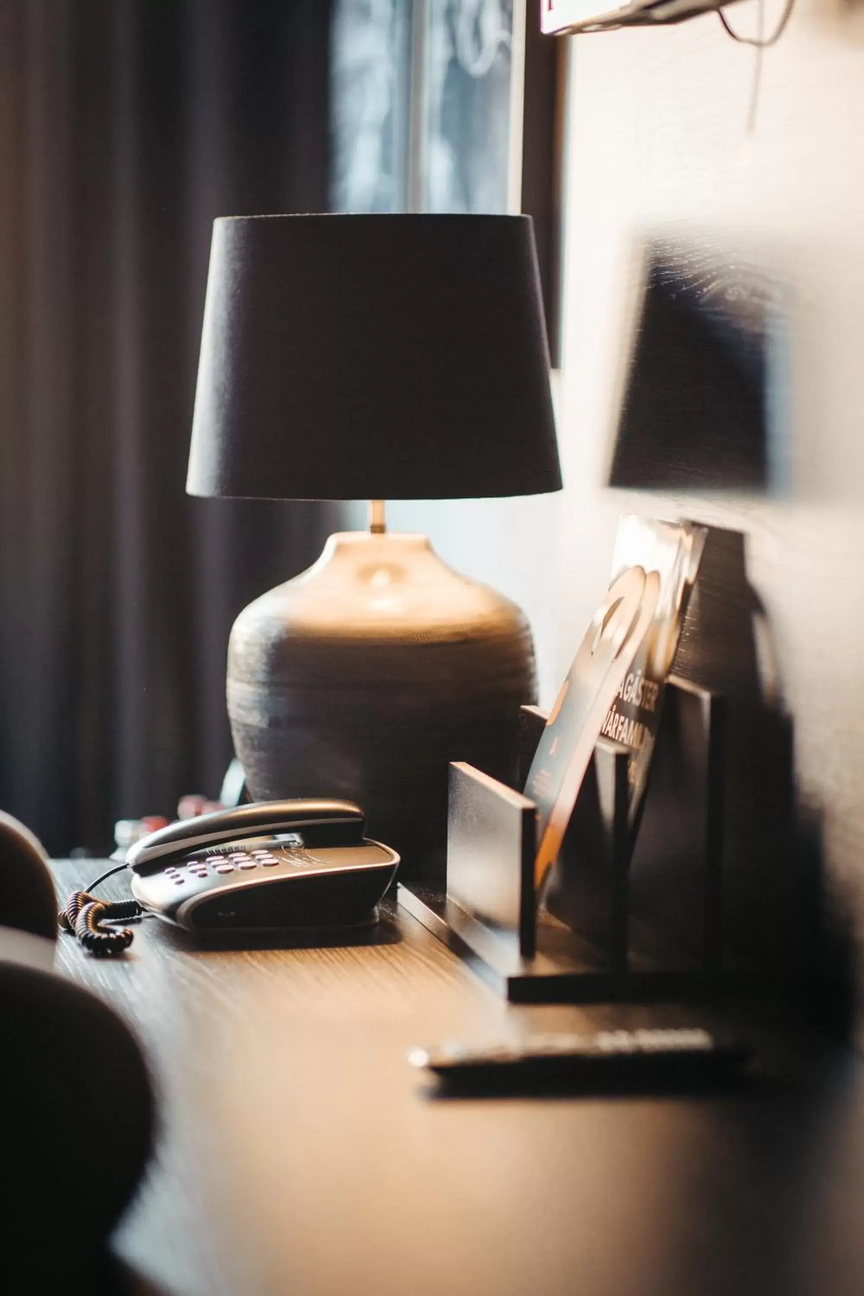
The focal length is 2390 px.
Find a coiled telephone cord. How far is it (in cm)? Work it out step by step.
Position in the image: (97, 918)
Edges: (70, 896), (130, 944)
Apparent size = √((130 - 70)² + (944 - 896)²) = 77 px
True size ≈ 5.1 cm
Distance = focal length · true size / apparent size = 2390 · 5.1 / 77 = 158.3 cm
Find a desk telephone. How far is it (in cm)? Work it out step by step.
Position in the image: (245, 872)
Edges: (66, 906), (393, 852)
Apparent size = √((393 - 66)² + (906 - 852)²) = 331 px
True size ≈ 22.2 cm
Distance = focal length · true size / apparent size = 2390 · 22.2 / 331 = 160.3 cm
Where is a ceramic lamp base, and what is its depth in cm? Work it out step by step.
Position in the image: (379, 687)
Edges: (262, 596), (513, 780)
Apparent size = √((513 - 262)² + (780 - 596)²) = 311 px
True size ≈ 23.1 cm
Distance = focal length · true size / apparent size = 2390 · 23.1 / 311 = 177.5 cm
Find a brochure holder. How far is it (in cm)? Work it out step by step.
Position in the image: (597, 874)
Edges: (444, 941), (722, 817)
Apparent size = √((722 - 444)² + (941 - 817)²) = 304 px
True size ≈ 19.3 cm
Distance = focal length · true size / apparent size = 2390 · 19.3 / 304 = 151.7 cm
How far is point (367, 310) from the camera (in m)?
1.707
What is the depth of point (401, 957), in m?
1.550
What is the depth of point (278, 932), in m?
1.589
